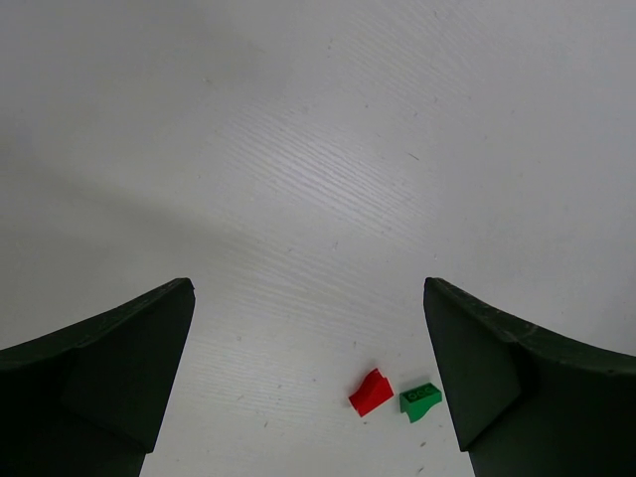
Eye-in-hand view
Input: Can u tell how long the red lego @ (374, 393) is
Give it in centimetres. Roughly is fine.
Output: 3 centimeters
